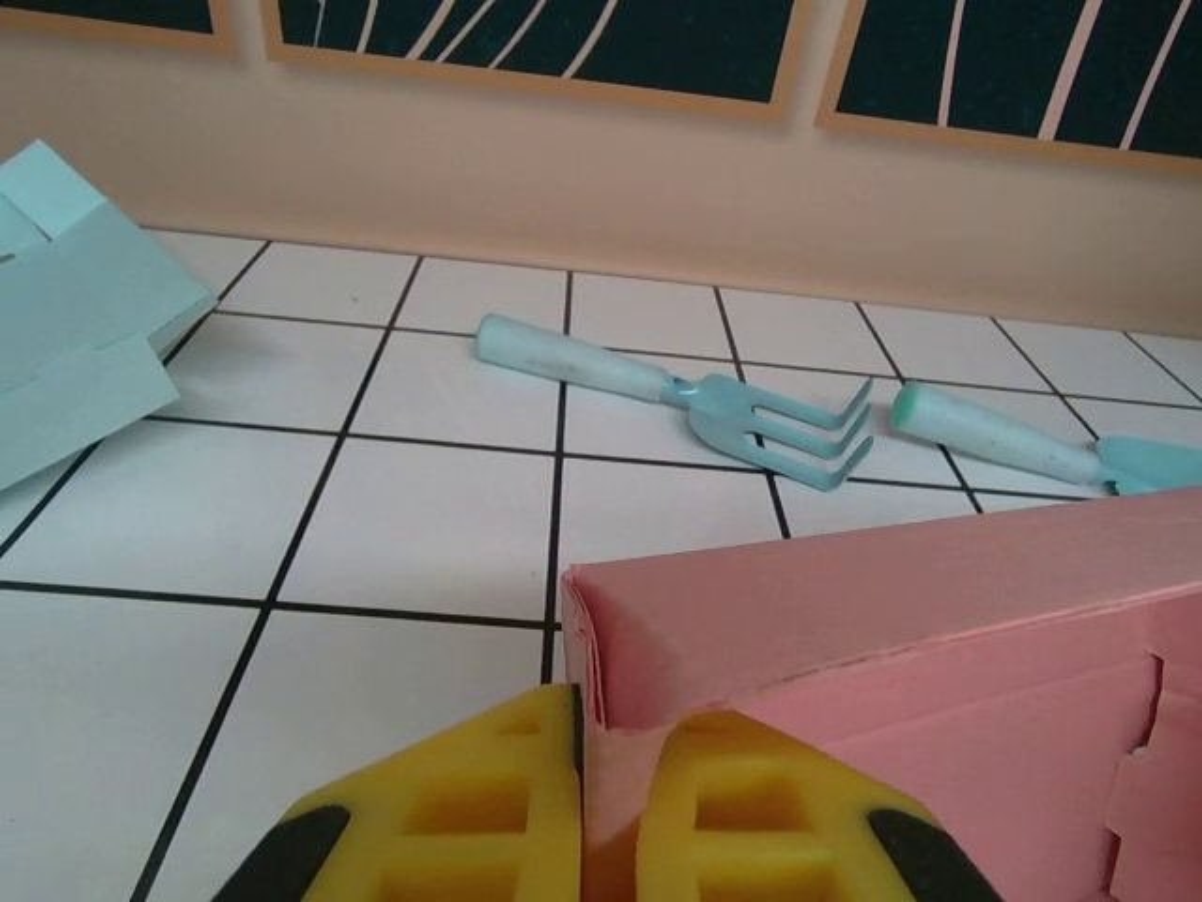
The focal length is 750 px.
Which side of the frame, left or right, is free of the matching trowel handle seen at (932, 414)?
left
Which side should I shove the pink paper box seen at (1000, 619) from, right or left, so it slides out of the frame across the more distant side edge?
right
To put the matching trowel handle dead centre, is aiming the camera a bit more to the left the correct fix?
no
If a hook dragged the pink paper box seen at (1000, 619) horizontally until it lined up with the picture's centre, would it move left or right?
left
